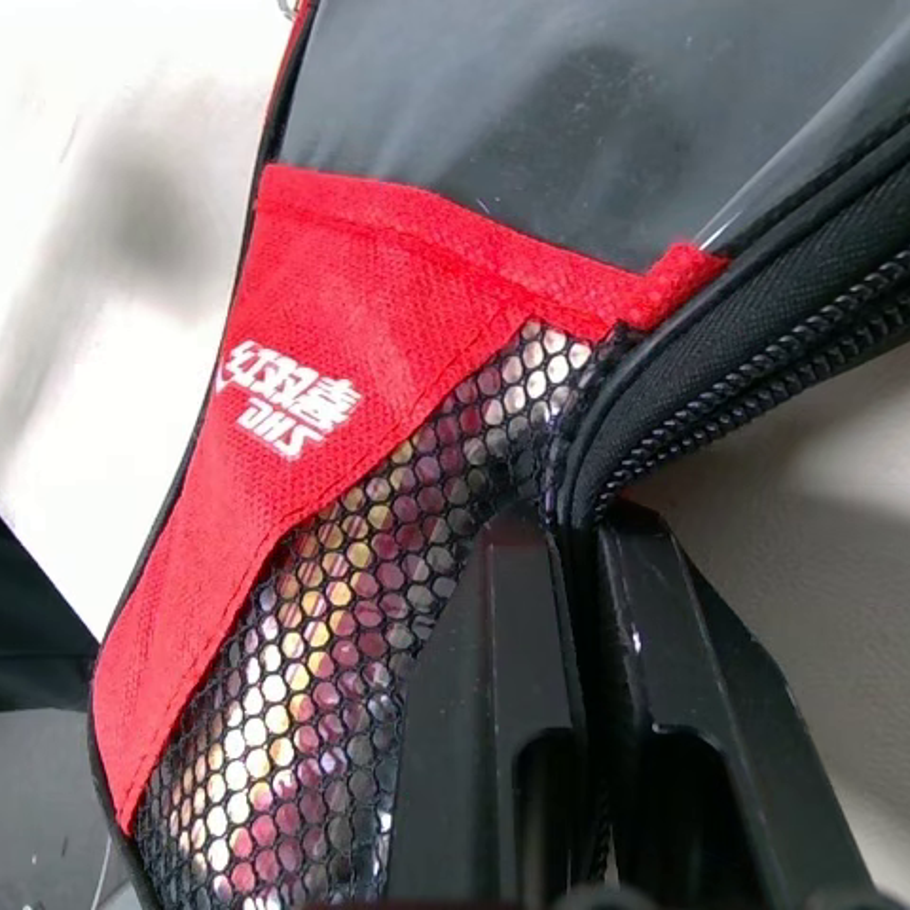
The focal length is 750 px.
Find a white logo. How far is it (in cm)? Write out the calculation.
Location: (296, 406)
Edges: (255, 434), (301, 367)
Apparent size = √((301 − 255)² + (434 − 367)²) = 81 px
Actual size ≈ 1.3 cm
Depth = focal length × actual size / apparent size = 750 × 1.3 / 81 = 12.0 cm
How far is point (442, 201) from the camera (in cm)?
11.2
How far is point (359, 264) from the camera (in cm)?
11.8
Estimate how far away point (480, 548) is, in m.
0.083
